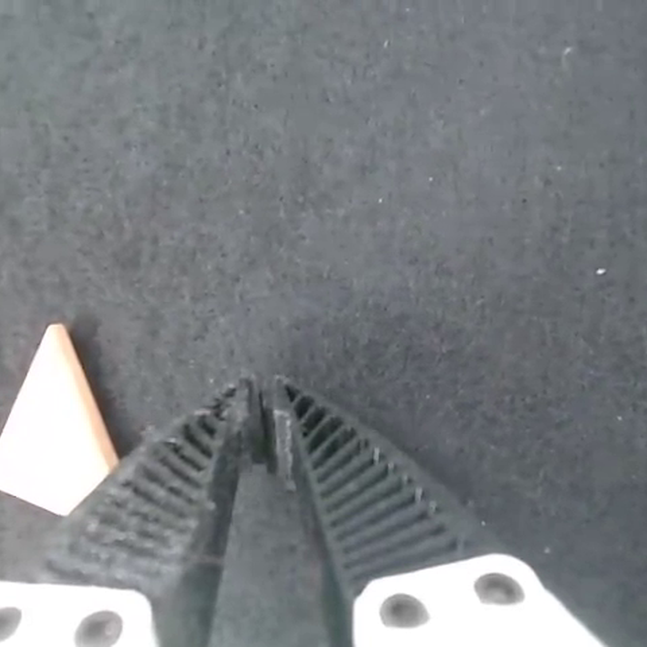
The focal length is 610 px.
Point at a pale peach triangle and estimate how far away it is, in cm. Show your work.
Pixel: (47, 426)
Edge pixels: (14, 400), (112, 442)
Apparent span = sqrt((112 - 14)^2 + (442 - 400)^2) = 107 px
Physical span ≈ 2.2 cm
Distance = focal length * physical span / apparent span = 610 * 2.2 / 107 = 12.5 cm
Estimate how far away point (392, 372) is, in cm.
13.4
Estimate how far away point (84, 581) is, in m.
0.078
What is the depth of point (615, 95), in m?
0.132
